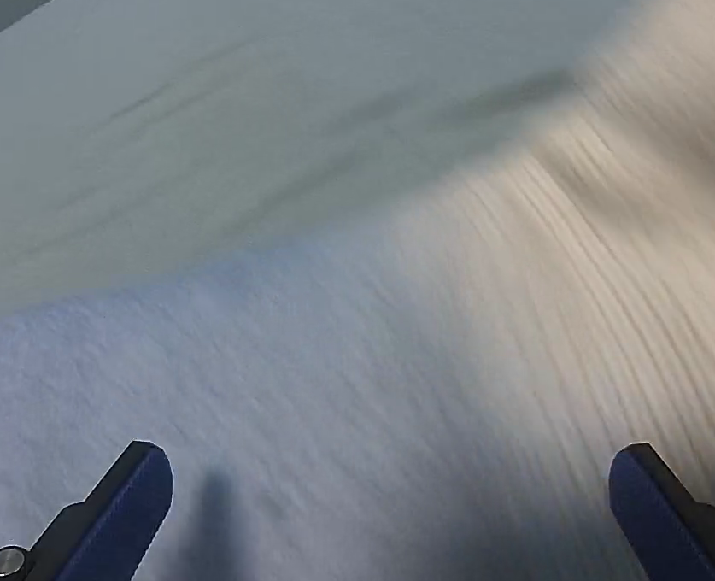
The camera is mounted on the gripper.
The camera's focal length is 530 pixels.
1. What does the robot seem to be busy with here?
Handling cloth
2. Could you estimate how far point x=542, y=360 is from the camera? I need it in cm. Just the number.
13.7
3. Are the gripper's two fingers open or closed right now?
The two fingers are open, with a wide gap between them.
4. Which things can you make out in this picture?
I can see a fuzzy light blue fabric, a tan fabric with lines, a smooth grey-green surface and two dark blue gripper fingers.
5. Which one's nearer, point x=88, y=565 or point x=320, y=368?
point x=88, y=565
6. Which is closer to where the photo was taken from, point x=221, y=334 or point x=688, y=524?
point x=688, y=524
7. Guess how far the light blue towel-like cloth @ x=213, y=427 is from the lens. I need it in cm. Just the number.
14.4
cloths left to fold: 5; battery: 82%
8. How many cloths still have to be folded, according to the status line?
There are 5 cloths left to fold.
